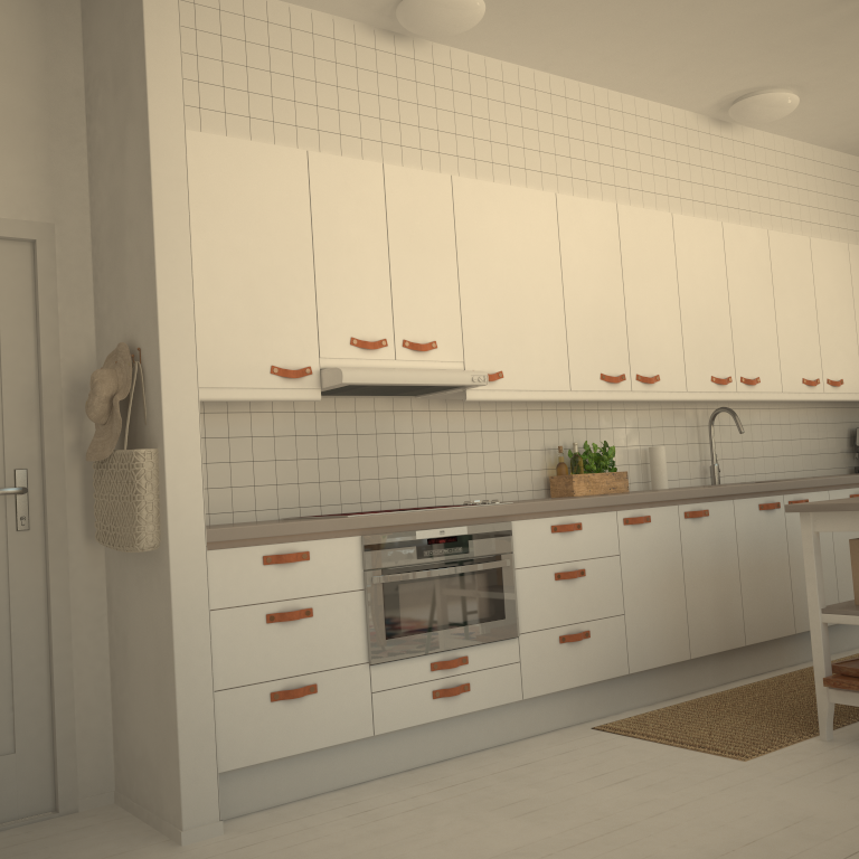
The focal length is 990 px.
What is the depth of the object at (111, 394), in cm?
325.6
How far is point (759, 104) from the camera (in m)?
5.077
